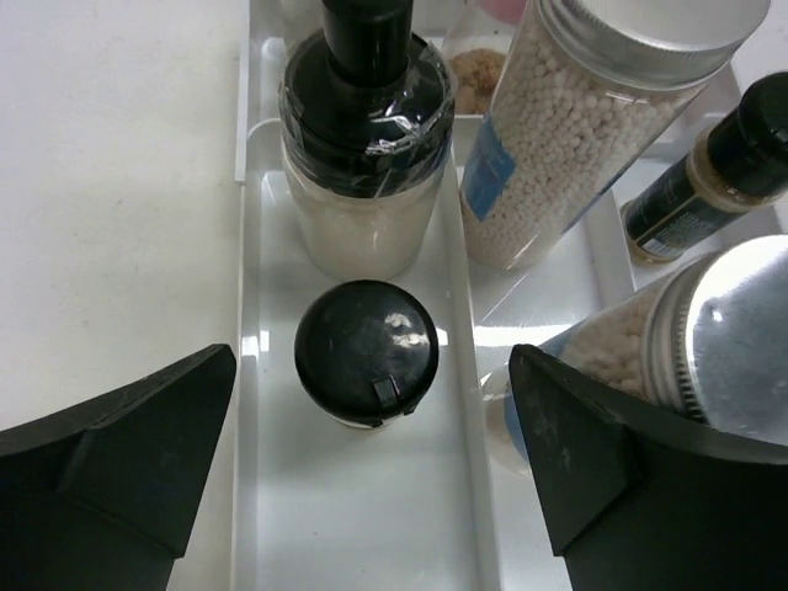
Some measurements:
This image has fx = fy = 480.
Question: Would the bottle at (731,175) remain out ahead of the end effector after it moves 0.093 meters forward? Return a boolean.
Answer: False

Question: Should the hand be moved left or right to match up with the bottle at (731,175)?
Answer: Right.

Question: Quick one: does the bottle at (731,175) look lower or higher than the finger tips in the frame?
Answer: Higher.

